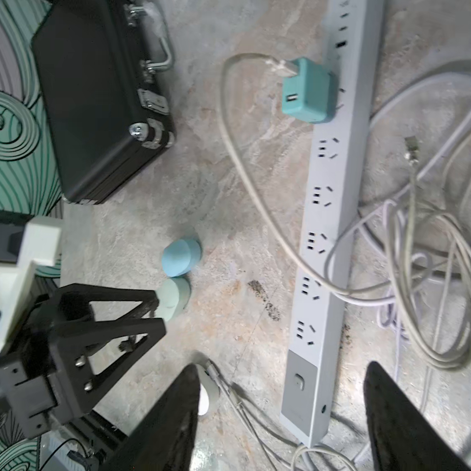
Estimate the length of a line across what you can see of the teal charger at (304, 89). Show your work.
Real size ~ 4.8 cm
Endpoints: (282, 86), (334, 94)
Apparent size = sqrt((334 - 282)**2 + (94 - 86)**2) = 53 px
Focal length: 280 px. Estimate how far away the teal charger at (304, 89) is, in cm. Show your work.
Depth = focal length * real size / apparent size = 280 * 4.8 / 53 = 25.4 cm
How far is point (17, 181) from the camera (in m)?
0.540
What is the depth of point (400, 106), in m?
0.266
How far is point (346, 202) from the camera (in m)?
0.264
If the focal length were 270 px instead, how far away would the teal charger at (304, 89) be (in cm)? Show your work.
Depth = focal length * real size / apparent size = 270 * 4.8 / 53 = 24.5 cm
